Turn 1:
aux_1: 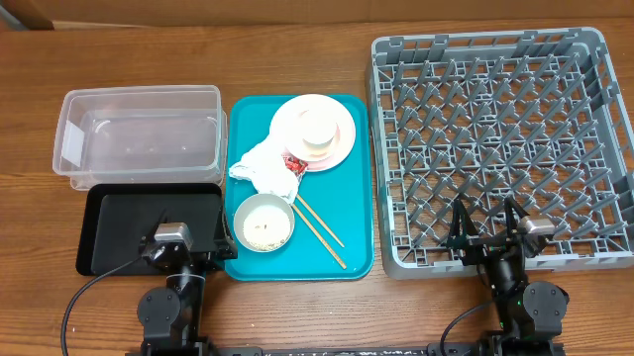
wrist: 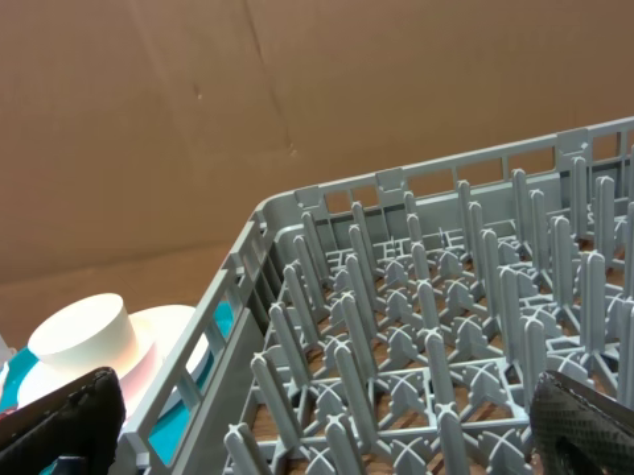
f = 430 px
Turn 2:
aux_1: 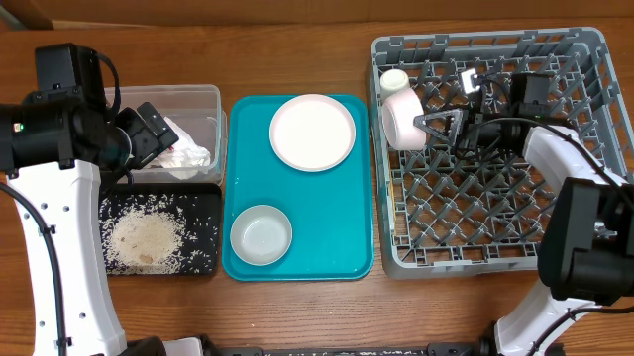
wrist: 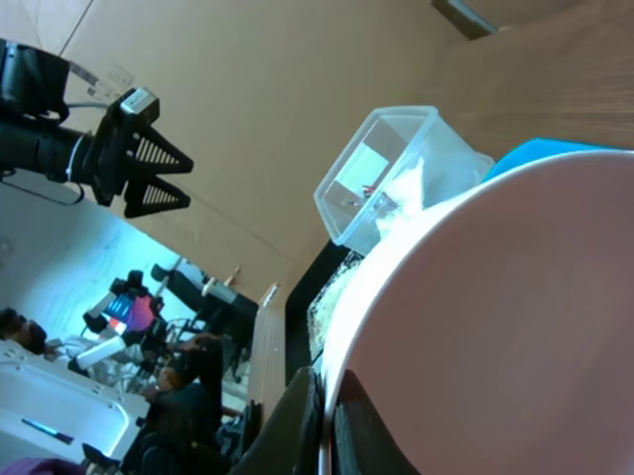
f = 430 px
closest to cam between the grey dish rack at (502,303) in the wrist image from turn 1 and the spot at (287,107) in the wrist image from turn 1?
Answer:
the grey dish rack at (502,303) in the wrist image from turn 1
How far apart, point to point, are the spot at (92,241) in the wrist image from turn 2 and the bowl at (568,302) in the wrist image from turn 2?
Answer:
160 in
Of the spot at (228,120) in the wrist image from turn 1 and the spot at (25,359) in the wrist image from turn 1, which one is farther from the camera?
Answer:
the spot at (228,120) in the wrist image from turn 1
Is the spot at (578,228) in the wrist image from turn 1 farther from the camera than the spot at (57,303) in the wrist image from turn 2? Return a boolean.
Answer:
false
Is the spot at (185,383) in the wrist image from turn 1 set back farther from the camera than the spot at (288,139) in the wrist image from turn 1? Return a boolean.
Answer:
false
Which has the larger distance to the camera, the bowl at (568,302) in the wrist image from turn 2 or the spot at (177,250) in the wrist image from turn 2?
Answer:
the spot at (177,250) in the wrist image from turn 2
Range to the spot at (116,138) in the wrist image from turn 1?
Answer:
25 in
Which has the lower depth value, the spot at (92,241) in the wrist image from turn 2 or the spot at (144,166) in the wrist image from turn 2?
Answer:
the spot at (144,166) in the wrist image from turn 2
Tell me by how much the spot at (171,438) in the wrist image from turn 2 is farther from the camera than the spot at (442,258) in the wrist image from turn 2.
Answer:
16 in
